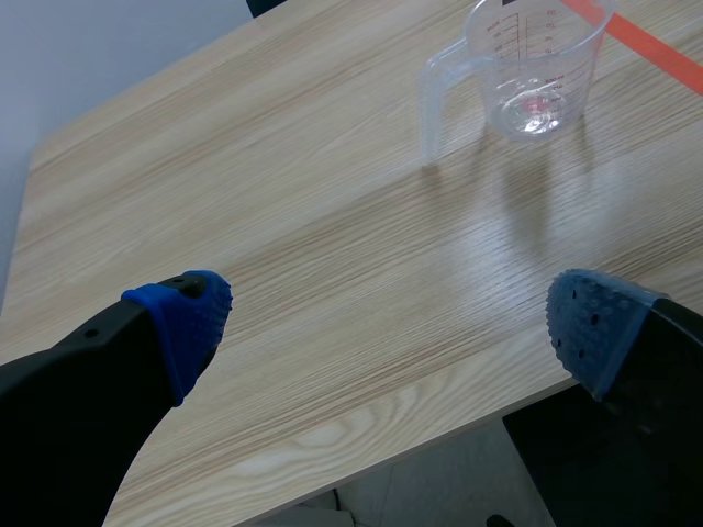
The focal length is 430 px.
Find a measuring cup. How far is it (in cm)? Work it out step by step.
Pixel: (519, 76)
Edges: (421, 80), (591, 80)
Size in the image = 591 - 421 = 170 px
Physical size ≈ 11.7 cm
Distance = focal length · physical size / size in the image = 430 · 11.7 / 170 = 29.6 cm
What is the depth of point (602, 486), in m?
0.424
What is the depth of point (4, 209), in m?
0.572
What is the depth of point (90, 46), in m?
0.650
